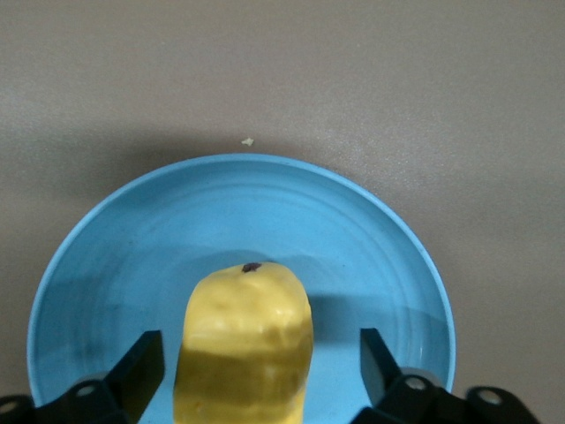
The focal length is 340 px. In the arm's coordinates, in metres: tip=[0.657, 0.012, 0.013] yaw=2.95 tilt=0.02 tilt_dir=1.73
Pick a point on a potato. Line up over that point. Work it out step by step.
Potato: pixel (245, 344)
Going straight down, the gripper lands at: (262, 337)
Error right in the picture ≈ -0.004 m
Error up in the picture ≈ 0.016 m (measured parallel to the ground, though from here the point appears below the landing spot)
Picture right, in the arm's axes = (cos(yaw), sin(yaw)) = (cos(2.95), sin(2.95)) = (-0.982, 0.190)
Picture up, in the arm's axes = (-sin(yaw), cos(yaw)) = (-0.190, -0.982)
Move = error right × picture right + error up × picture up = -0.004 × (-0.982, 0.190) + 0.016 × (-0.190, -0.982) = (0.001, -0.016) m
Target = tip + move = (0.657, 0.012) + (0.001, -0.016) = (0.658, -0.004) m
Distance to move = √(0.001² + (-0.016)²) = 0.016 m
Lined up before moving (within 0.02 m)? 0.016 < 0.02, so yes
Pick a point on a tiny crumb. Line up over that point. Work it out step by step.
Tiny crumb: pixel (248, 141)
Going straight down, the gripper lands at: (262, 337)
Error right in the picture ≈ -0.005 m
Error up in the picture ≈ 0.093 m
Picture right, in the arm's axes = (cos(yaw), sin(yaw)) = (cos(2.95), sin(2.95)) = (-0.982, 0.190)
Picture up, in the arm's axes = (-sin(yaw), cos(yaw)) = (-0.190, -0.982)
Move = error right × picture right + error up × picture up = -0.005 × (-0.982, 0.190) + 0.093 × (-0.190, -0.982) = (-0.013, -0.092) m
Target = tip + move = (0.657, 0.012) + (-0.013, -0.092) = (0.644, -0.080) m
Distance to move = √((-0.013)² + (-0.092)²) = 0.093 m
Lined up before moving (within 0.02 m)? 0.093 ≥ 0.02, so no
